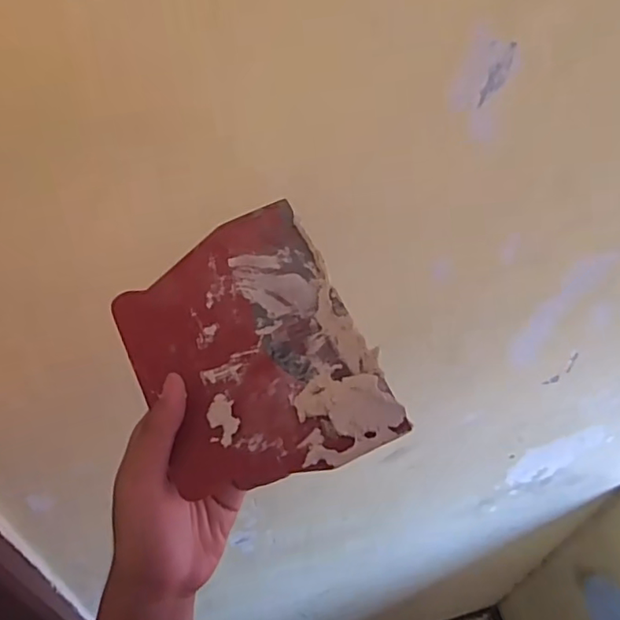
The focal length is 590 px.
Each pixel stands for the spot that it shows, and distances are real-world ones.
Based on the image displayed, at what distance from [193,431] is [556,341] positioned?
1.961 ft

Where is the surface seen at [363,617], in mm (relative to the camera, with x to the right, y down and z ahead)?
(194, 1108, 2119)

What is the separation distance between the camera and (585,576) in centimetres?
153.9

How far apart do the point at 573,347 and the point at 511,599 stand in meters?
1.429

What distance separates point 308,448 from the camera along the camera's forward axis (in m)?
0.334

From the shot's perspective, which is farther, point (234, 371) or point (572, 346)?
point (572, 346)

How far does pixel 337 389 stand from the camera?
0.338 m

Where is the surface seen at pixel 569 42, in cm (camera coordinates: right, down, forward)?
(18.5, -19.1, 41.8)

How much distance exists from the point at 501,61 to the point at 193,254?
10.15 inches

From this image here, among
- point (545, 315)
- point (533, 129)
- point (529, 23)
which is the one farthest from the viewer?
point (545, 315)

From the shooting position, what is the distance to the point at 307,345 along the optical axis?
0.357 metres

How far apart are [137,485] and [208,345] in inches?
3.53

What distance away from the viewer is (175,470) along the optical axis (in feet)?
1.082

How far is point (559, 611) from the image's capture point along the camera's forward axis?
1654 mm

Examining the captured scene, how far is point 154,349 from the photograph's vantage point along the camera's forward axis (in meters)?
0.357

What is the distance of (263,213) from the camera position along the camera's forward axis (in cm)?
39.2

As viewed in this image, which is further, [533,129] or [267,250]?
[533,129]

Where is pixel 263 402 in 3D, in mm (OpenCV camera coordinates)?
(-27, 54, 342)

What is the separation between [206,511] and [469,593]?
217.1 centimetres

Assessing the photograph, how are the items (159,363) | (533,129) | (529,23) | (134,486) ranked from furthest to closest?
1. (533,129)
2. (529,23)
3. (159,363)
4. (134,486)

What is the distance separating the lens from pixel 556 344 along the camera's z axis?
31.21 inches

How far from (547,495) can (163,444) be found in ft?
4.068

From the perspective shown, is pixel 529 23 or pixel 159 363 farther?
pixel 529 23
